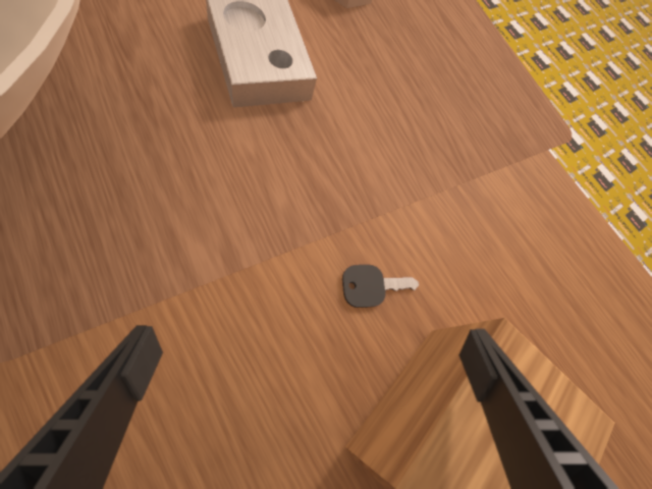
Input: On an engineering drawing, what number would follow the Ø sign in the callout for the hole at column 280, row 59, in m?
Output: 0.014m
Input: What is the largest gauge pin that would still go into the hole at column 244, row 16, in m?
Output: 0.024m
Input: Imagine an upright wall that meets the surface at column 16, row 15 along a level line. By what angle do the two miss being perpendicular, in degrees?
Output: 46 degrees
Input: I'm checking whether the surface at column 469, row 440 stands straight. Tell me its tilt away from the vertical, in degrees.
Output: 90 degrees
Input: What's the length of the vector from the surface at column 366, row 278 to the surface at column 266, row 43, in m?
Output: 0.145m
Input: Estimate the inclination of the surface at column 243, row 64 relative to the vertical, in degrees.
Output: 90 degrees
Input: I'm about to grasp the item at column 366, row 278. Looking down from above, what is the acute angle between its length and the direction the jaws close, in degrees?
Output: 5 degrees
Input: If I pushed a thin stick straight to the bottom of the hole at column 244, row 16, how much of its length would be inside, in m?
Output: 0.004m
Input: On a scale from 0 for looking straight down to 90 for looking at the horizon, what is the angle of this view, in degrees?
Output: 24 degrees
